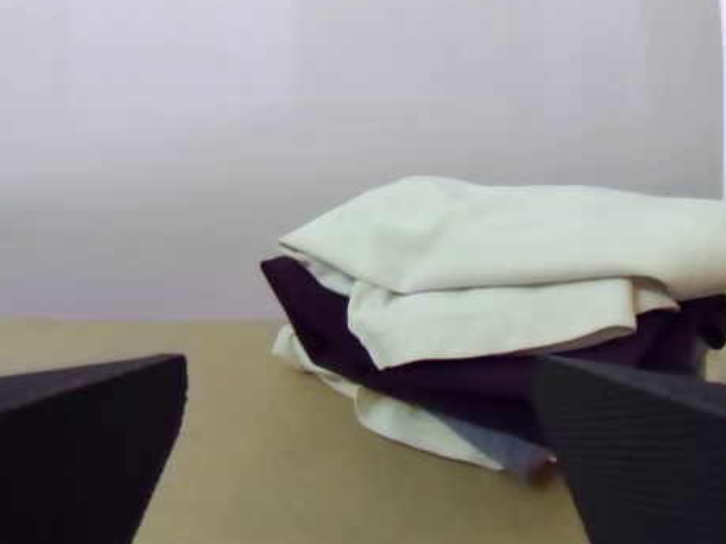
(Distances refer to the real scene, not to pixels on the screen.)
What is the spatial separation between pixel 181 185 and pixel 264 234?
0.118 meters

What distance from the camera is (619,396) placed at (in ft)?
0.244

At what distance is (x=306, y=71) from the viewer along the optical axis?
1.932 ft

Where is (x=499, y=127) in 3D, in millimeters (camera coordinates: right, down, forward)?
(160, -169, 610)

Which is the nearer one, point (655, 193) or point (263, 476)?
point (263, 476)

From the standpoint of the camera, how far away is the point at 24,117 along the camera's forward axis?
0.590 meters

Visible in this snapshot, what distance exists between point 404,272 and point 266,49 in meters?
0.377

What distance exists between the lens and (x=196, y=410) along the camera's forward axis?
1.280 feet

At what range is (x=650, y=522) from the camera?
6.4cm

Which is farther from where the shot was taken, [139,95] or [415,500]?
[139,95]

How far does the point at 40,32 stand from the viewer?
55.9 cm

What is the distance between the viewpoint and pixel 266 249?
0.643 meters

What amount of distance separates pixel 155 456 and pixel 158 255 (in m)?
0.596

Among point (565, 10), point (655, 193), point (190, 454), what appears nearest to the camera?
point (190, 454)

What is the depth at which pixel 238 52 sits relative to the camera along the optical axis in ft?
1.904

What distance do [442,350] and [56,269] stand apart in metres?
0.574

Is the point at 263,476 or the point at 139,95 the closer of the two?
the point at 263,476

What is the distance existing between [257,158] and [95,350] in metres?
0.284

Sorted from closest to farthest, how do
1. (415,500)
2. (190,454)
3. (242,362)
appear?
(415,500), (190,454), (242,362)

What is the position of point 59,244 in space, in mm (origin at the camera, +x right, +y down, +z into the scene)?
(-399, -30, 635)

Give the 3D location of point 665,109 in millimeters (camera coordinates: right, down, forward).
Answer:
(394, -205, 607)

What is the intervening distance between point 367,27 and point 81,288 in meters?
0.489

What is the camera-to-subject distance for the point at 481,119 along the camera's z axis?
1.994 ft
